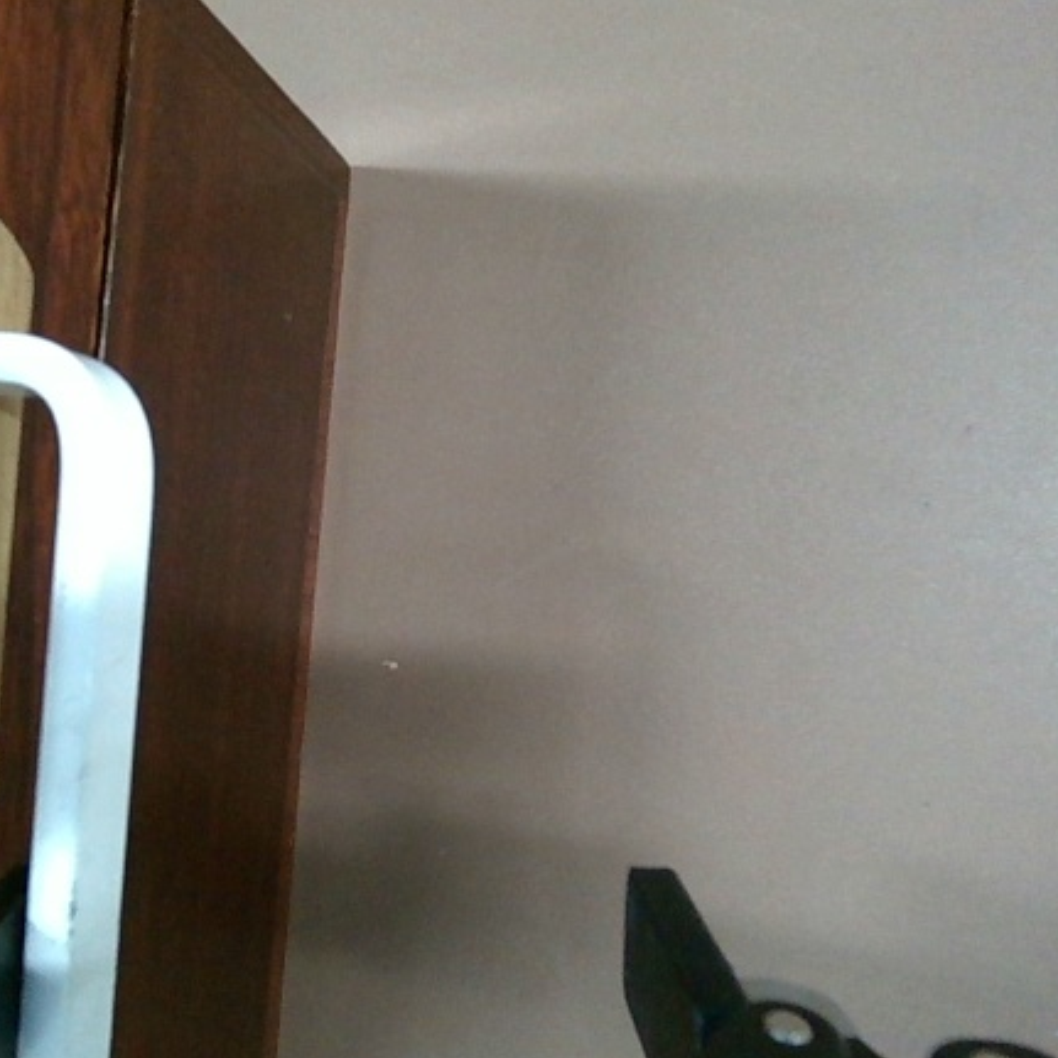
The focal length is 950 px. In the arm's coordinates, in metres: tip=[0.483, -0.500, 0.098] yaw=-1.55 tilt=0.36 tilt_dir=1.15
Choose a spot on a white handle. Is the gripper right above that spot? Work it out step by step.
White handle: at (106, 438)
Where the gripper would land: (496, 801)
Offset right in the image ≈ -0.017 m
Offset up in the image ≈ 0.077 m
Image right, in the arm's axes = (cos(yaw), sin(yaw)) = (cos(-1.55), sin(-1.55)) = (0.021, -1.000)
Image up, in the arm's axes = (-sin(yaw), cos(yaw)) = (1.000, 0.021)
Move = offset right · image right + offset up · image up = -0.017 · (0.021, -1.000) + 0.077 · (1.000, 0.021) = (0.077, 0.019) m
Goal = tip + move = (0.483, -0.500) + (0.077, 0.019) = (0.560, -0.481) m
Length of the move = √(0.077² + 0.019²) = 0.079 m
Lined up (within 0.02 m)? 0.079 ≥ 0.02, so no
